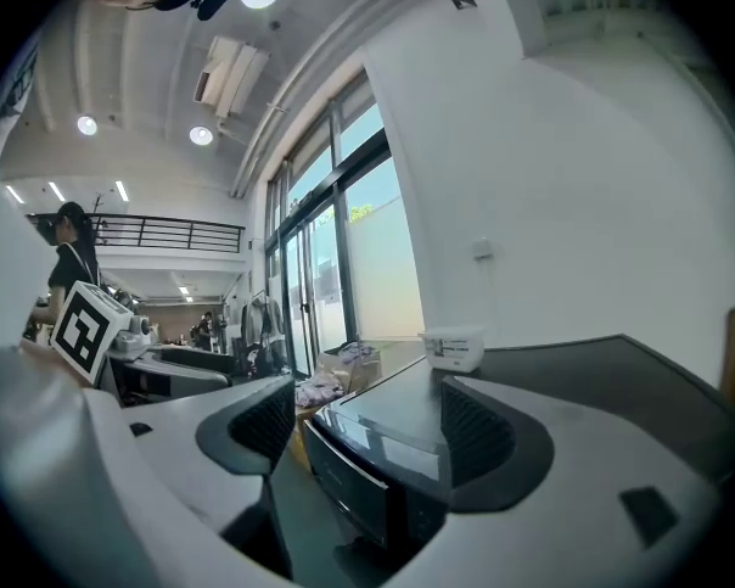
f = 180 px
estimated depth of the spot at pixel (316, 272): 240.9 centimeters
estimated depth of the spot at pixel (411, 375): 43.7 centimeters
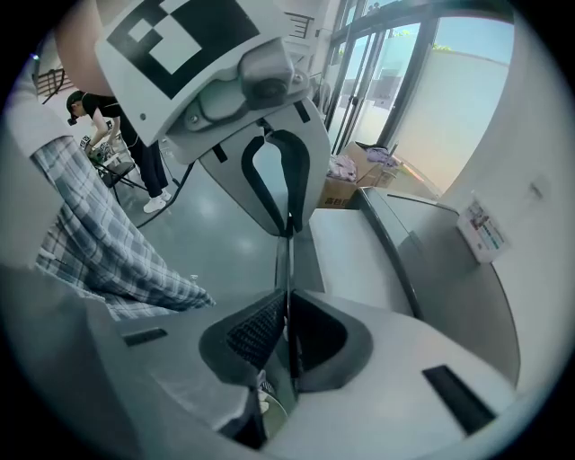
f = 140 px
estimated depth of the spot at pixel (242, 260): 92.3 centimeters
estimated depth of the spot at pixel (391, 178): 94.4 centimeters
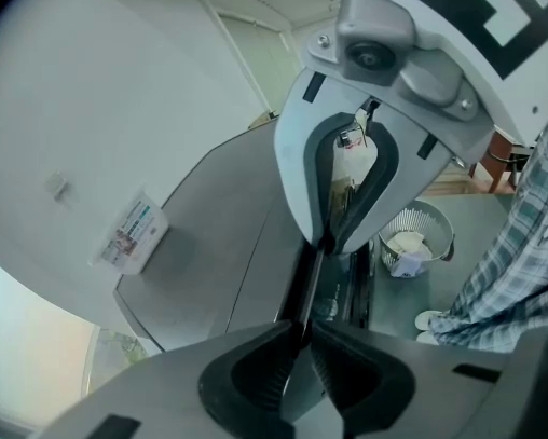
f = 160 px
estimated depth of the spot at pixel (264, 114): 180.7 centimeters
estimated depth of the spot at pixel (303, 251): 13.1 centimeters
